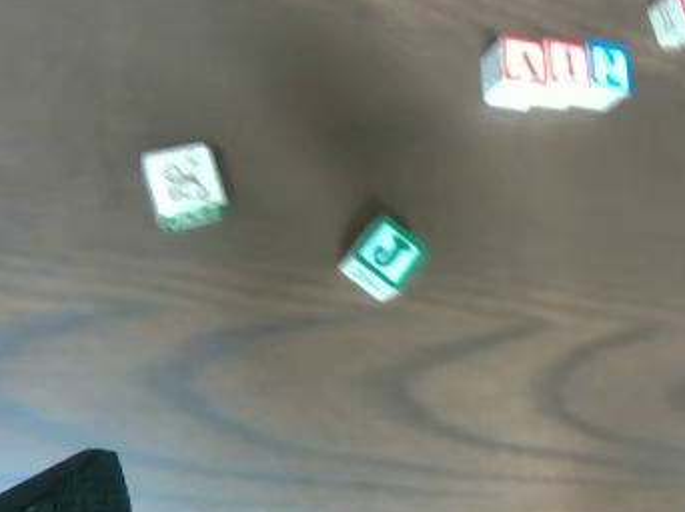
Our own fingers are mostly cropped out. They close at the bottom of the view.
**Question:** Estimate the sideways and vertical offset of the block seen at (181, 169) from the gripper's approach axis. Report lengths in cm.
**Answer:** 11.1 centimetres to the left, 2.4 centimetres down

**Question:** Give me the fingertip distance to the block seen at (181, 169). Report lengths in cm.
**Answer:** 24.8 centimetres

